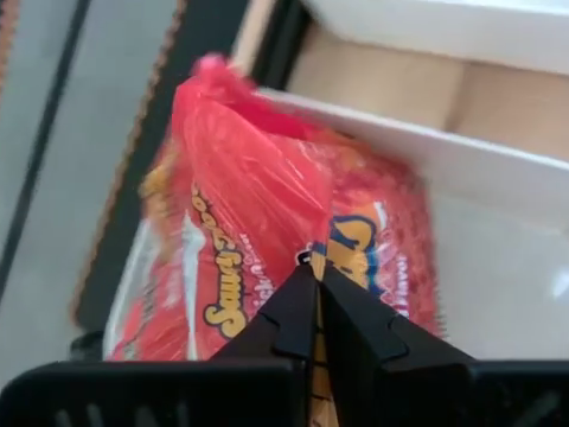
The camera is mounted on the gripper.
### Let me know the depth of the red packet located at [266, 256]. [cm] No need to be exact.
That's 11 centimetres.

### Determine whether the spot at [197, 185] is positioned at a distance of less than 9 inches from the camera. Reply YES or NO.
YES

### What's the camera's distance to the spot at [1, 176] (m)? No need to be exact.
Roughly 1.57 metres from the viewpoint.

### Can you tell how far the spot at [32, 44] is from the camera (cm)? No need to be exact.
It's 157 centimetres away.

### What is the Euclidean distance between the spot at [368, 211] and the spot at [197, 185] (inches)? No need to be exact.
Looks like 2 inches.

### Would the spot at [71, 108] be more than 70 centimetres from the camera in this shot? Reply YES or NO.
YES

